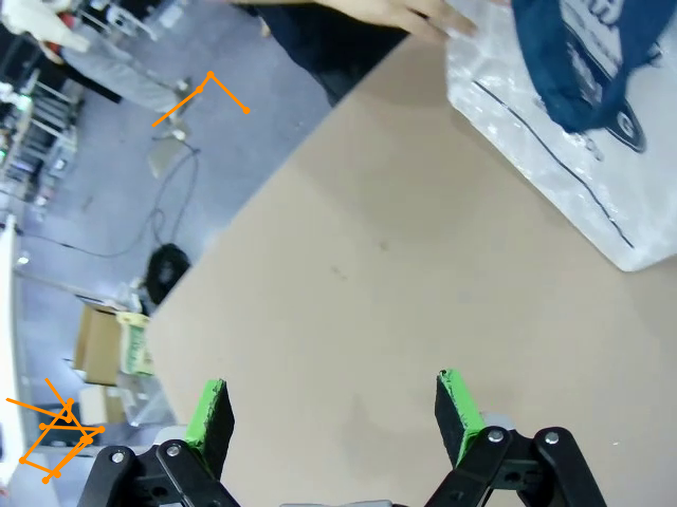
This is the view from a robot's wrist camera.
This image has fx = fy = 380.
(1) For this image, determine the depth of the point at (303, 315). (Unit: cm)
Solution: The point at (303, 315) sits about 41.5 centimetres away.
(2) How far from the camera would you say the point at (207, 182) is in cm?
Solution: 174.9 centimetres.
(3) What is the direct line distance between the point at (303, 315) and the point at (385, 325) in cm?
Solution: 9.7 centimetres
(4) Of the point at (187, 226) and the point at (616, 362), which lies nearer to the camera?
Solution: Going with the point at (616, 362).
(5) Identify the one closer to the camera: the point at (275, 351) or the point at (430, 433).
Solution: The point at (430, 433) is closer to the camera.
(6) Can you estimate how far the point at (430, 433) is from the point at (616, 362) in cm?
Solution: About 17.9 centimetres.
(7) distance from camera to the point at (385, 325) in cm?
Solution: The camera is 36.7 centimetres from the point at (385, 325).
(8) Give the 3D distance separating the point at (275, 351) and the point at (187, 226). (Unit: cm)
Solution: Close to 153.6 centimetres.
